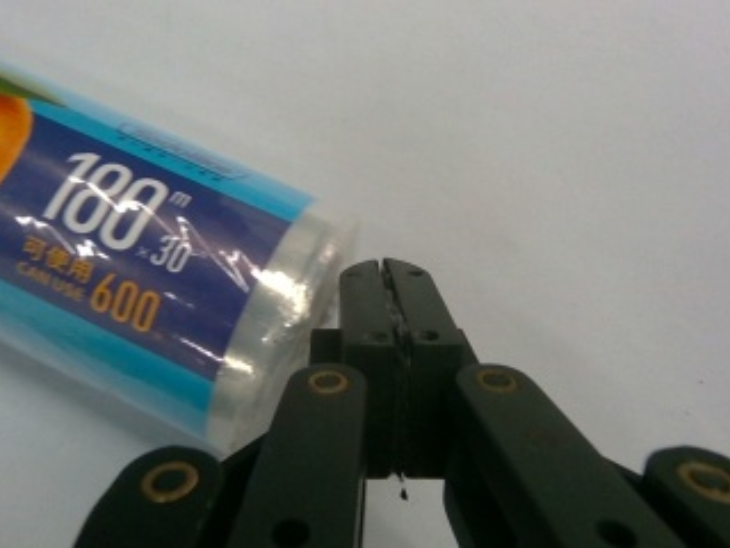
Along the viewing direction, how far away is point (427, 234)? Approx. 16.1 cm
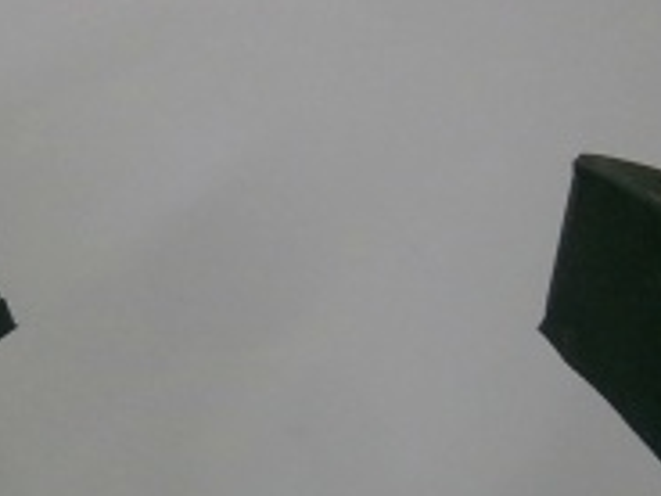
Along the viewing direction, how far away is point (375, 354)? Approx. 21.9 cm
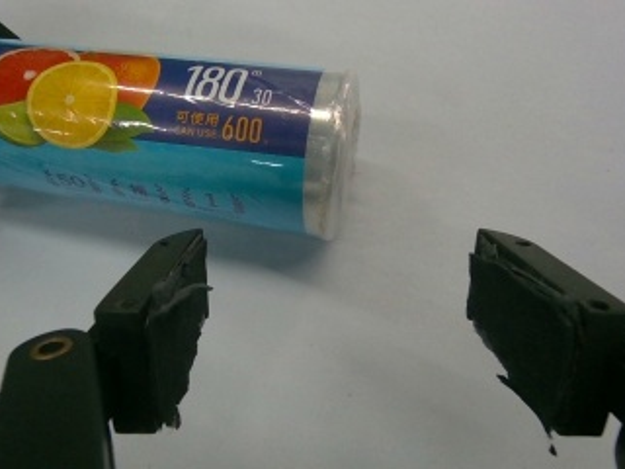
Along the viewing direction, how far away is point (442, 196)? Approx. 18.3 cm
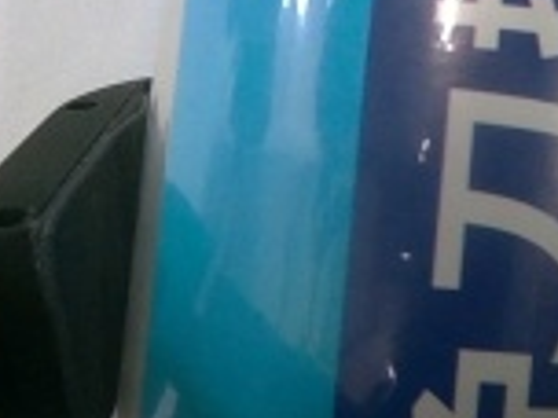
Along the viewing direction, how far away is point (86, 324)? Approx. 8.1 cm
